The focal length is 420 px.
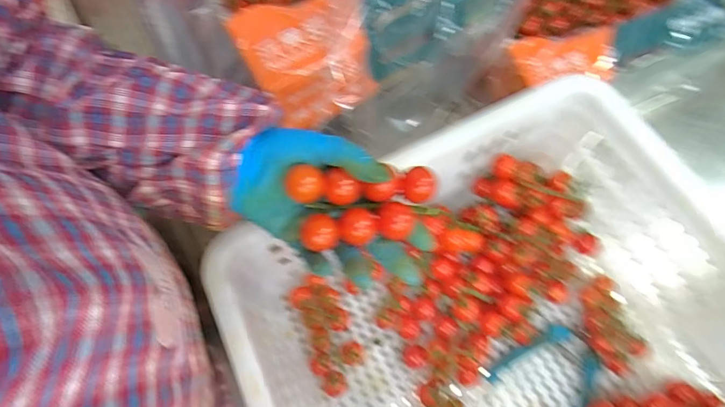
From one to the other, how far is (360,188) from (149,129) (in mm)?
140

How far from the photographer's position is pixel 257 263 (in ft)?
1.280

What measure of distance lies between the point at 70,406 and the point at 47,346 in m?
0.033

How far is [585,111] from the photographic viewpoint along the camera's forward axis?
0.397 metres

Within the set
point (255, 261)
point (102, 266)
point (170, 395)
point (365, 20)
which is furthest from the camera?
point (255, 261)

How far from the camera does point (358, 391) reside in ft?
1.448

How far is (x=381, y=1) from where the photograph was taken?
34.5 cm

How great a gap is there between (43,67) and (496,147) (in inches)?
15.07

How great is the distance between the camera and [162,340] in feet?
0.686

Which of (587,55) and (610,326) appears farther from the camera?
(587,55)

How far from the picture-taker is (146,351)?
0.642 ft

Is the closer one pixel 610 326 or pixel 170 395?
pixel 170 395

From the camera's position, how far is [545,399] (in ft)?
1.412

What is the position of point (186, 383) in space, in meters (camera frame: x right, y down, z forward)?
(-0.096, 0.099, 0.228)

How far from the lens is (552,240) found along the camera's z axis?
46.6 cm

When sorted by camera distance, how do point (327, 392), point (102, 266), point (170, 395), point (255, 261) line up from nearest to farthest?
point (102, 266) < point (170, 395) < point (255, 261) < point (327, 392)

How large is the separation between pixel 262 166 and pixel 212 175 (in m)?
0.033

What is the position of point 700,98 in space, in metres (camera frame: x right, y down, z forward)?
(0.460, -0.143, 0.567)

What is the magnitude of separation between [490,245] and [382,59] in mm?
223

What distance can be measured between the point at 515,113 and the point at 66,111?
13.93 inches

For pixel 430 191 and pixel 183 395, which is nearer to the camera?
pixel 183 395

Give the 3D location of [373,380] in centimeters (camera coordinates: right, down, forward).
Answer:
(1.2, 19.0, 44.6)

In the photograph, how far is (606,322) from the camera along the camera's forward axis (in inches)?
17.16
